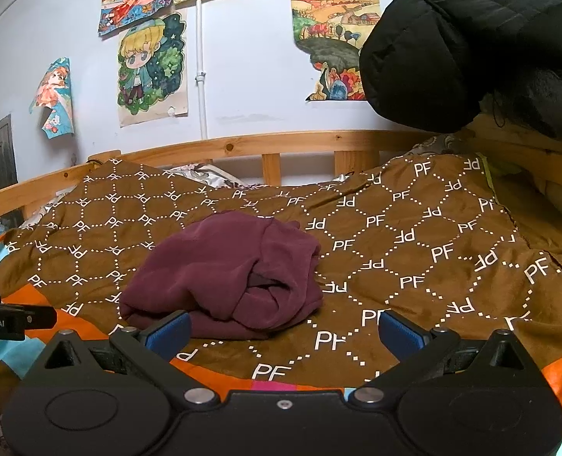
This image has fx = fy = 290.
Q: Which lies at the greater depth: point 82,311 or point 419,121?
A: point 419,121
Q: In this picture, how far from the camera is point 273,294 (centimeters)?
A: ~29.9 centimeters
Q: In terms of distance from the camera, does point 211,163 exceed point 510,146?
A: yes
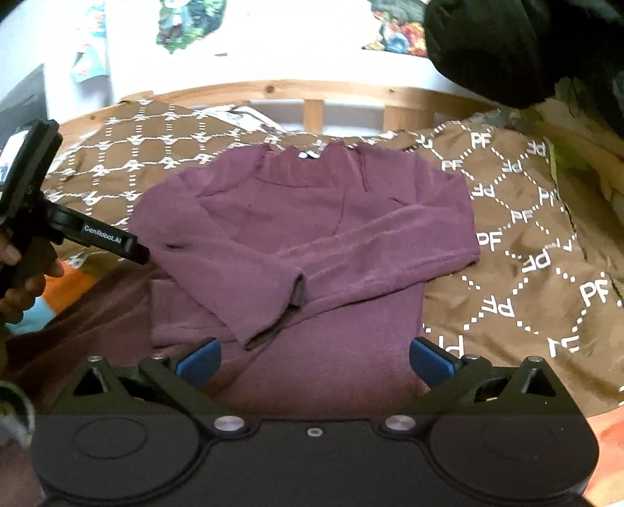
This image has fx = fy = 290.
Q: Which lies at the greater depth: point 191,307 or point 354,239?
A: point 354,239
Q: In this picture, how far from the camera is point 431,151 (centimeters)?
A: ~43.1 centimeters
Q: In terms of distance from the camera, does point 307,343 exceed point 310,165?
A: no
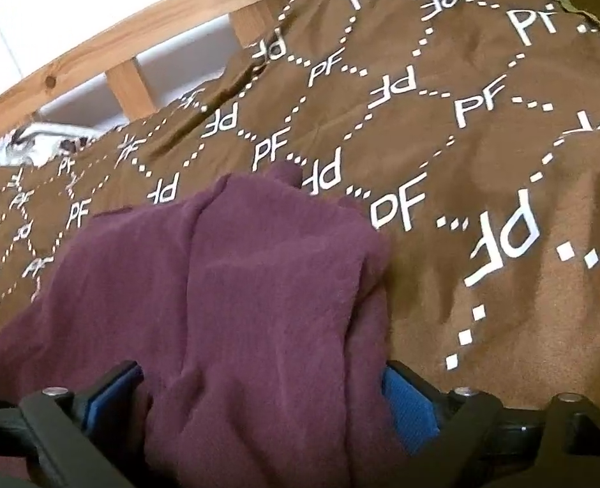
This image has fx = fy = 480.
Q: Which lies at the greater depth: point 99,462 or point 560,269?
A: point 560,269
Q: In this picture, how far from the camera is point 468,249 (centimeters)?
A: ~15.8 centimeters
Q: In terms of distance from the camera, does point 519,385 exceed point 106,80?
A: no
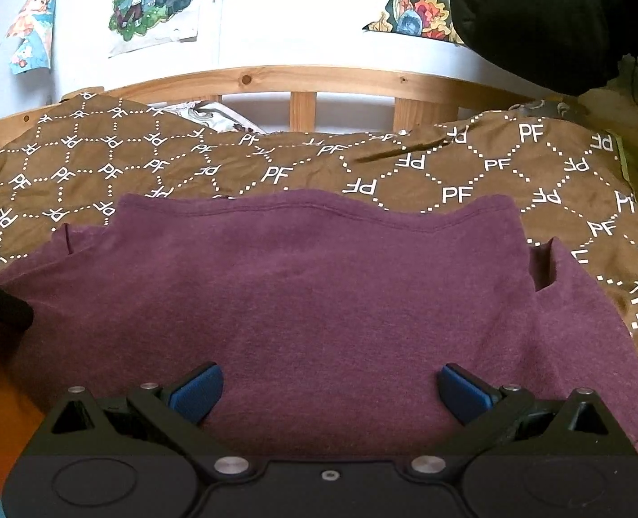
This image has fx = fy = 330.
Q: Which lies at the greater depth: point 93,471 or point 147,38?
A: point 147,38
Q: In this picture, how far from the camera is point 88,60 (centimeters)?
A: ~60.2 centimeters
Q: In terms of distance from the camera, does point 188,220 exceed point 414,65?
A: no
